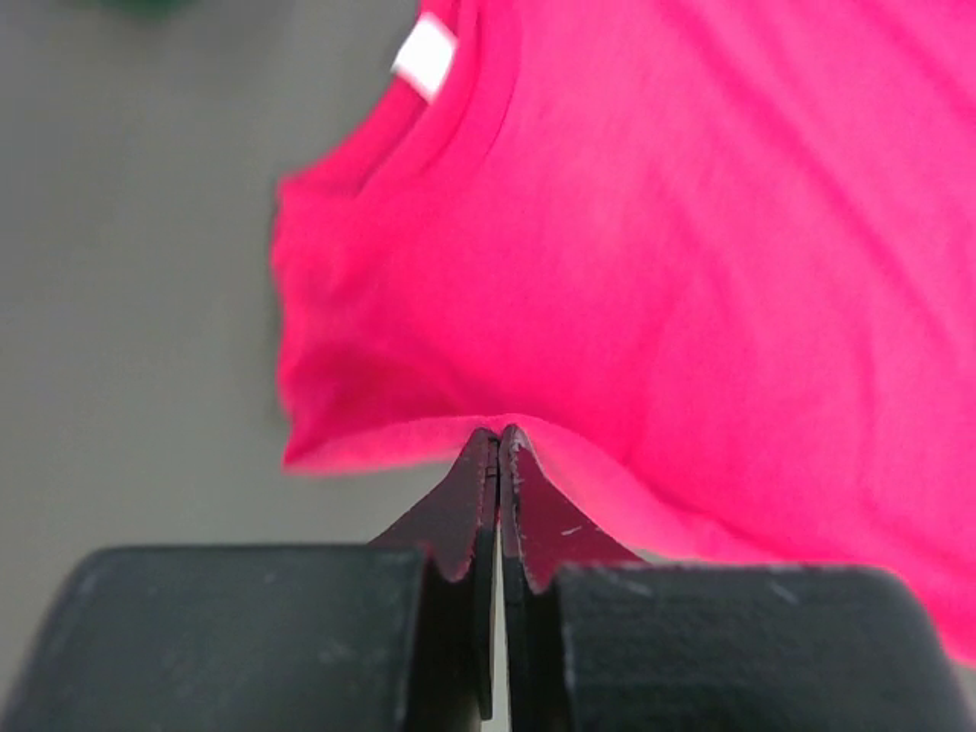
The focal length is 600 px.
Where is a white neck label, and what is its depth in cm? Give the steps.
Position in the image: (424, 57)
Edge pixels: (404, 41), (449, 70)
Apparent size = sqrt((449 - 404)^2 + (70 - 41)^2) = 54 px
Physical size ≈ 2.5 cm
Distance from the camera = focal length * physical size / apparent size = 600 * 2.5 / 54 = 27.8 cm
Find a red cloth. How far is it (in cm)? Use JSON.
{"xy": [665, 237], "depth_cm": 32.3}
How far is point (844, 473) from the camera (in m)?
0.349
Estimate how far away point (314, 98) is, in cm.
29.7
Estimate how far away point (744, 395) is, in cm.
33.6
